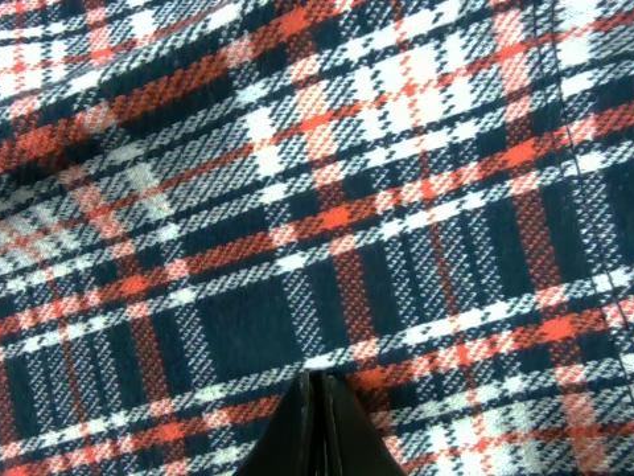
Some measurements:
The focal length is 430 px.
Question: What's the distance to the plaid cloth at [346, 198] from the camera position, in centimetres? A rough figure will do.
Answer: 9

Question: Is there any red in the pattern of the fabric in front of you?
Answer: Yes, there is

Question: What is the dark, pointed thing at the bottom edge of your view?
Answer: Your gripper

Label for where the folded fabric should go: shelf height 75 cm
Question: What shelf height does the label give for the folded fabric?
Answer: The label gives a shelf height of 75 cm.

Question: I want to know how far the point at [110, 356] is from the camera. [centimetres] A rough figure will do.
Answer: 10

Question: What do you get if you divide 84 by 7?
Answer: Dividing 84 by 7 gives 12.

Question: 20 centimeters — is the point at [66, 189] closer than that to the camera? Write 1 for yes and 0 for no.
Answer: 1

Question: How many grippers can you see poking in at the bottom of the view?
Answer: Just one

